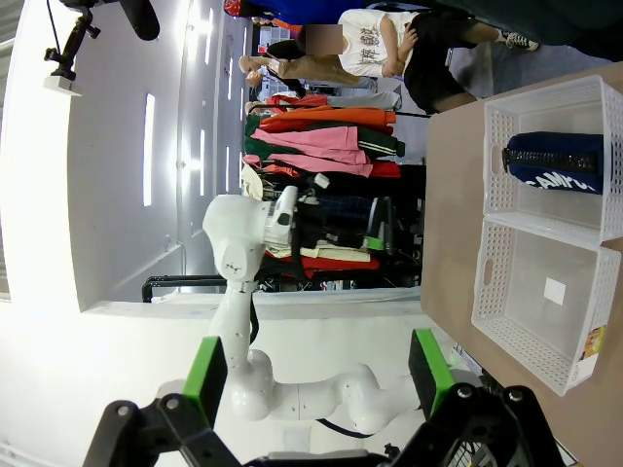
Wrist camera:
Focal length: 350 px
I need to know which is nearer the camera, the spot at pixel (x=599, y=381) or the spot at pixel (x=117, y=147).
the spot at pixel (x=599, y=381)
Tell me whether the spot at pixel (x=159, y=133) is closer to the camera than the spot at pixel (x=395, y=325). (yes/no)
no
Work out how far the spot at pixel (x=159, y=133) is from the spot at pixel (x=599, y=381).
382 centimeters
From this vantage point, how far off is the spot at pixel (x=131, y=269)?
271 centimeters
Is the spot at pixel (x=278, y=130) more than 100 centimeters from where the picture was taken? (yes/no)
yes
Can you tell how far the spot at pixel (x=605, y=290) is from the camera?
34 centimeters
need distance the spot at pixel (x=395, y=325) to the spot at pixel (x=278, y=130)
133 centimeters
